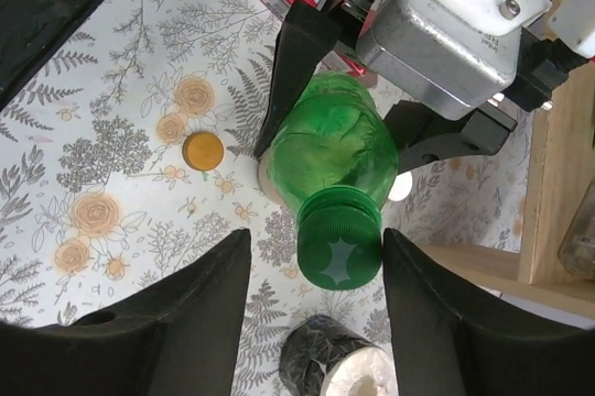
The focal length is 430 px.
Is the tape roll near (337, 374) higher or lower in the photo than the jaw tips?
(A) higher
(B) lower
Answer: (B)
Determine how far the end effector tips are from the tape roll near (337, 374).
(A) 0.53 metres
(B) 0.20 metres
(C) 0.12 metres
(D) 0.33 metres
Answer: (D)
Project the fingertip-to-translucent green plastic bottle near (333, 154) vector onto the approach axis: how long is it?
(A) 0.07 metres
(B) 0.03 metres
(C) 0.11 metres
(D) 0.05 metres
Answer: (D)
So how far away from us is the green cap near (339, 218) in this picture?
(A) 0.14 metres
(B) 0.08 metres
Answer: (A)
